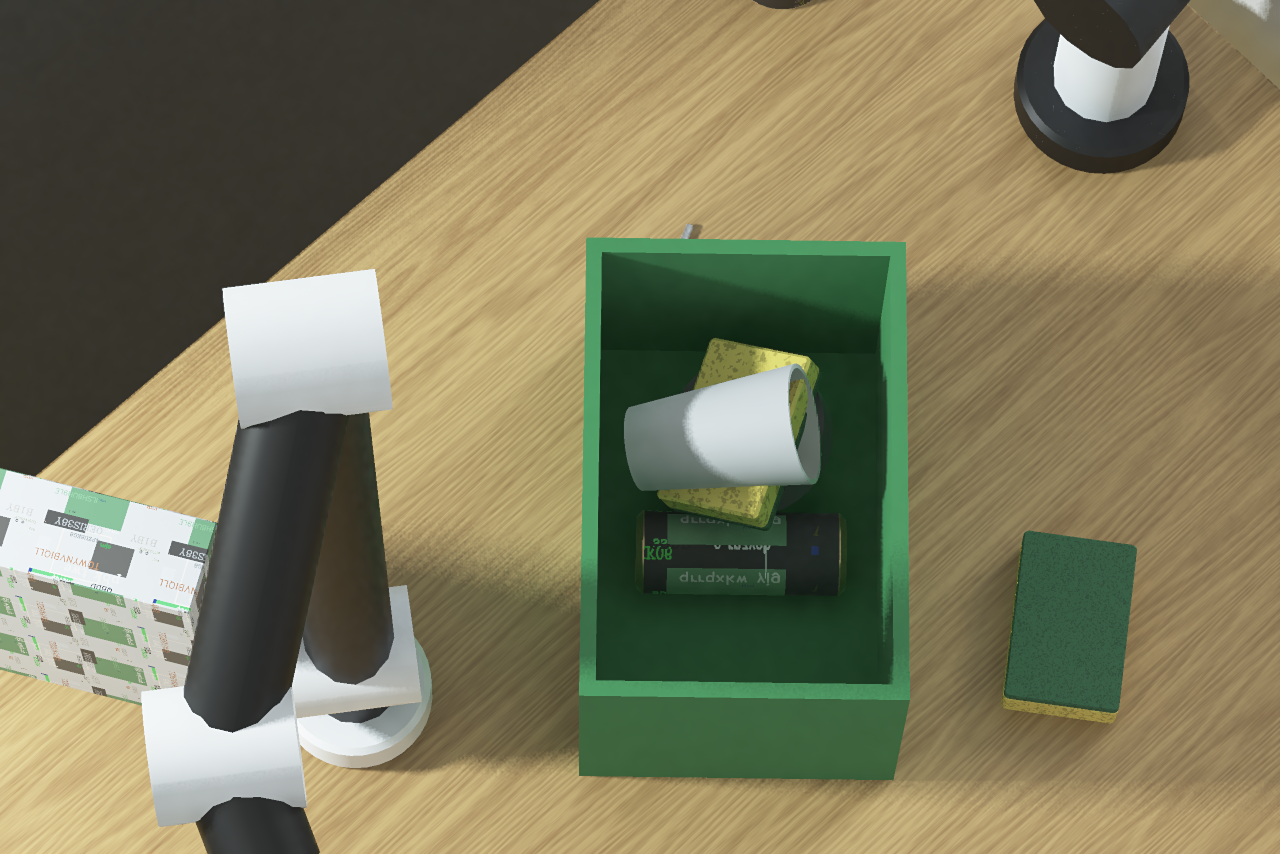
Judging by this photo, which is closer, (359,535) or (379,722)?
(359,535)

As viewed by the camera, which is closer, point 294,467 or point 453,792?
point 294,467

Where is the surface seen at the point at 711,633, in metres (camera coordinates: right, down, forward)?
(0.046, 0.133, 3.192)

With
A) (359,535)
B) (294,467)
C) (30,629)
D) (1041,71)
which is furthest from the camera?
(1041,71)

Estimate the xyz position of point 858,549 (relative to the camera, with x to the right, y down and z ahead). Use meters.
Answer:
(0.141, 0.079, 3.213)

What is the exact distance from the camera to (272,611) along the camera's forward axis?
2.606 m

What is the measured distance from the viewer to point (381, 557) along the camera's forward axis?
2.889 meters

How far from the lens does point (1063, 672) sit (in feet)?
10.361

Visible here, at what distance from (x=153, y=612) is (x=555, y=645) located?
1.053 ft

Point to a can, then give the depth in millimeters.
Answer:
[741,555], 3157 millimeters

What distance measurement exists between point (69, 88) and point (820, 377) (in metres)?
0.737

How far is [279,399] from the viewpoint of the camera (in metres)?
2.556

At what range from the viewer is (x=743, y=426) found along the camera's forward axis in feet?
10.117

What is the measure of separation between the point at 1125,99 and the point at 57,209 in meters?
0.917

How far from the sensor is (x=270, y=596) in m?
2.603

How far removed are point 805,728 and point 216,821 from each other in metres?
0.533

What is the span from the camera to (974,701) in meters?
3.181

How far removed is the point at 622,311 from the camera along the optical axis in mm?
3196
